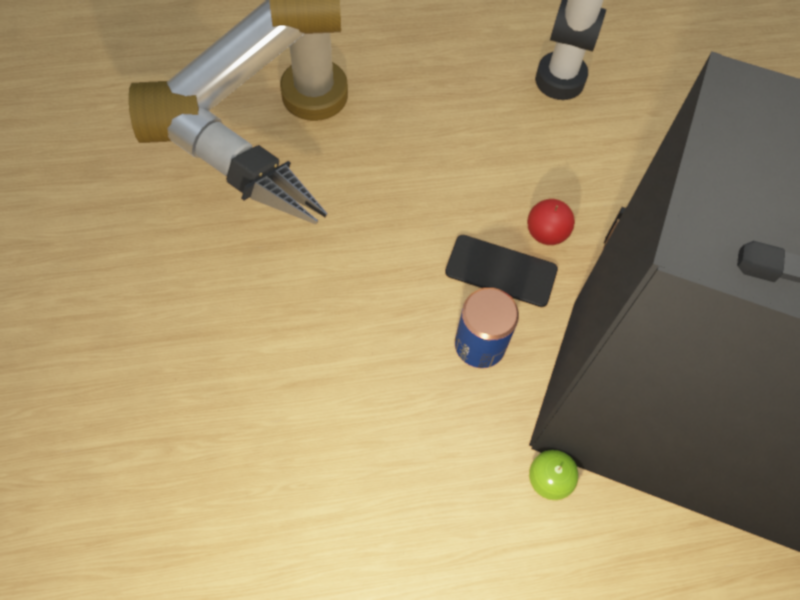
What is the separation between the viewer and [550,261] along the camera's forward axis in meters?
1.143

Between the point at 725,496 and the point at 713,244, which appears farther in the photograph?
the point at 725,496

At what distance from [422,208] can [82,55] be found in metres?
0.646

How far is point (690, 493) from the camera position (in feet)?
3.060

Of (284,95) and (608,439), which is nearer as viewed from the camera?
(608,439)

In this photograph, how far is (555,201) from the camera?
1.118 metres

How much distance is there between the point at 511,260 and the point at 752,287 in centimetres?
57.9

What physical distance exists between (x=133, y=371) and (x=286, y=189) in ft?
1.072

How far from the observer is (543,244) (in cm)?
113.9

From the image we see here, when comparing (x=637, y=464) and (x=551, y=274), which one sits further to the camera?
(x=551, y=274)

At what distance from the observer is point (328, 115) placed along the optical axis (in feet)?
4.057

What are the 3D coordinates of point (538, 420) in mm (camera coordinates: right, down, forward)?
(183, 159, 1003)

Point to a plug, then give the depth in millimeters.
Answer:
(768,262), 553 millimeters

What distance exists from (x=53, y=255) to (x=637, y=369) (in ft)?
2.780

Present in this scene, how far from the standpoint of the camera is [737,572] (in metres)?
0.952

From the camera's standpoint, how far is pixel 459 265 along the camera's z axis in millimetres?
1124

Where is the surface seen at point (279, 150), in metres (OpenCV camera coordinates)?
(-0.193, -0.239, 1.216)

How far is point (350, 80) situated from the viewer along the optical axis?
1.286 meters
